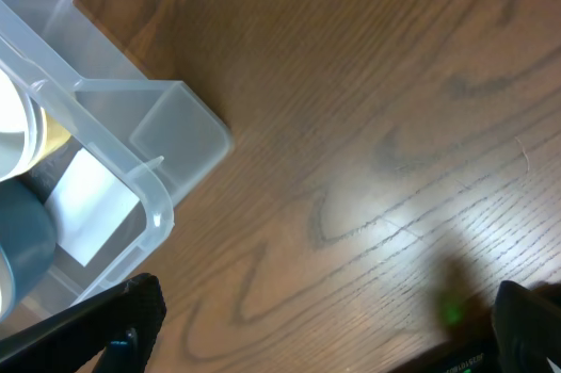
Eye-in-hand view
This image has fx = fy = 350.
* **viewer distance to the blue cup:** 297 millimetres
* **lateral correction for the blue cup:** Left
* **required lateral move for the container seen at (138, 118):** Left
